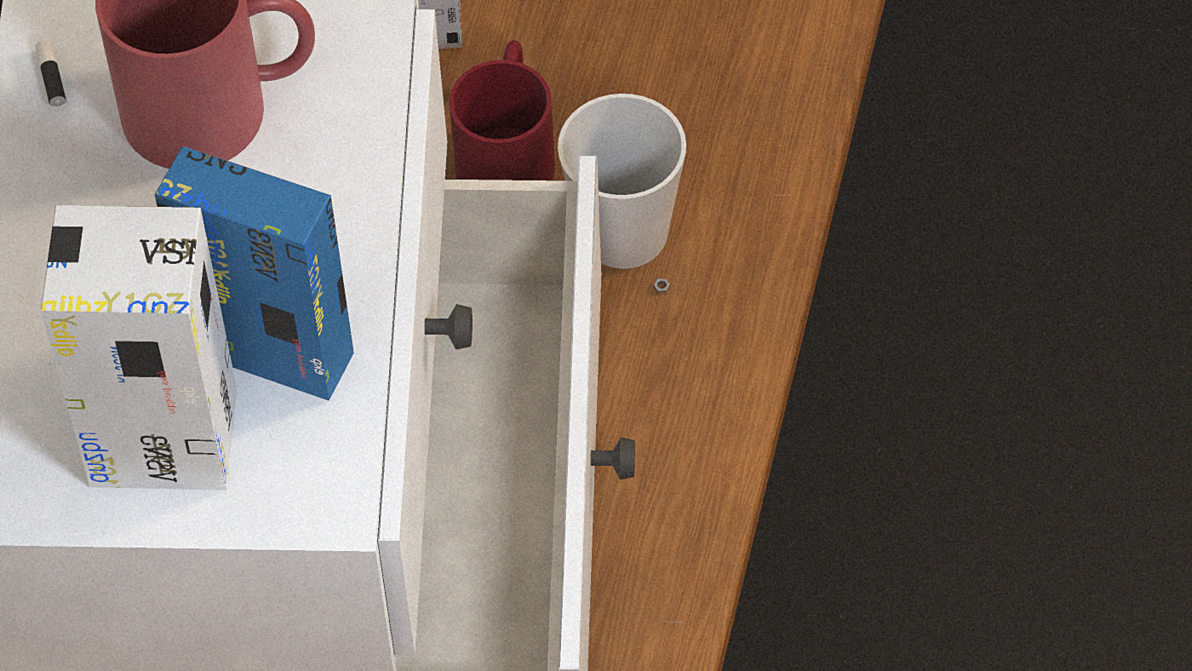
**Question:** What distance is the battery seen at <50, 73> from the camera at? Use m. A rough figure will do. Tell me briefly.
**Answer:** I'd say 2.2 m.

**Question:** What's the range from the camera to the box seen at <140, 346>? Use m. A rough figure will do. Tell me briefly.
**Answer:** The depth is 1.9 m.

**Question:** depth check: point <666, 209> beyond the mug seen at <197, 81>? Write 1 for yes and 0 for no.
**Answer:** 1

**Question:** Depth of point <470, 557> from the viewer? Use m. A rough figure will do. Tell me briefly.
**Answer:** It's roughly 2.4 m from the lens.

